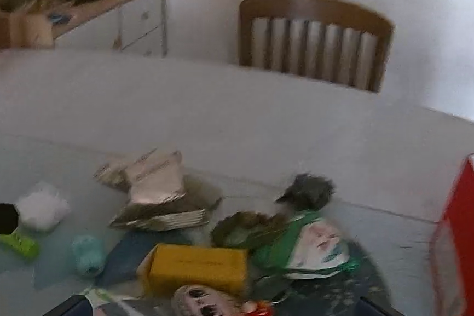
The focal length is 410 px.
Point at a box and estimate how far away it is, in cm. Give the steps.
Position in the image: (168, 266)
Edges: (138, 269), (246, 270)
Apparent size = sqrt((246 - 138)**2 + (270 - 269)**2) = 108 px
True size ~ 8.1 cm
Distance = focal length * true size / apparent size = 410 * 8.1 / 108 = 30.8 cm
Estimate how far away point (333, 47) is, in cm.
113.7
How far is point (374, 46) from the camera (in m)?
1.084
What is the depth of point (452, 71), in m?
1.134
